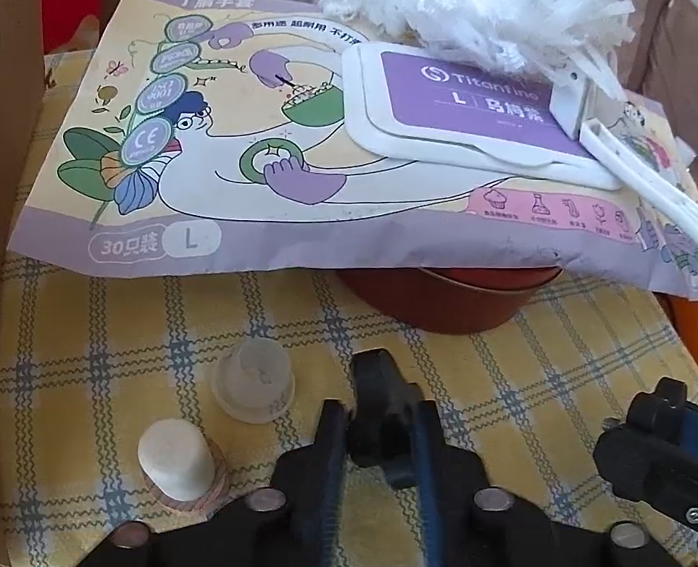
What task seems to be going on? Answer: The gripper seems to be picking up a small black object from the table.
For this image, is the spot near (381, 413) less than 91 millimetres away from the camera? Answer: No
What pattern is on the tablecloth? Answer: Checked
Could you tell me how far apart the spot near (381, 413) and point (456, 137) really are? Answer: 88 millimetres
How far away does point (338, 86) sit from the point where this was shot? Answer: 148 millimetres
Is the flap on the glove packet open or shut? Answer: The white-framed flap on the packet looks shut.
